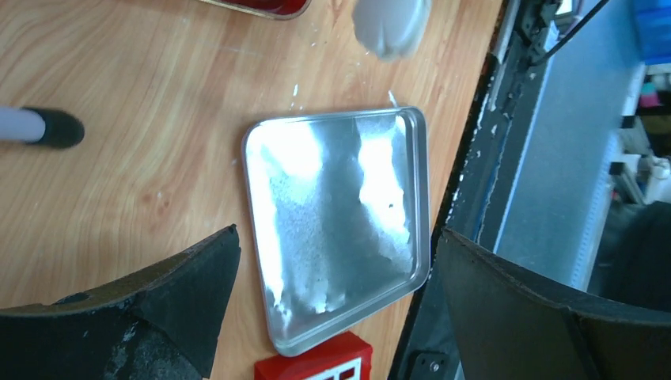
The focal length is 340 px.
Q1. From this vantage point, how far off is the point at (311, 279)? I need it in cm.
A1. 28.5 cm

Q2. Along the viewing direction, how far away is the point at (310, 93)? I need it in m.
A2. 0.262 m

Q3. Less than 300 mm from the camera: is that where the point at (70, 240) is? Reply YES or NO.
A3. YES

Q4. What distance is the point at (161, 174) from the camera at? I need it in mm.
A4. 206 mm

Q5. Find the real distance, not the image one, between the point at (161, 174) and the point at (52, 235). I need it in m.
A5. 0.061 m

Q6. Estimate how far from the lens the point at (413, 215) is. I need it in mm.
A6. 355 mm

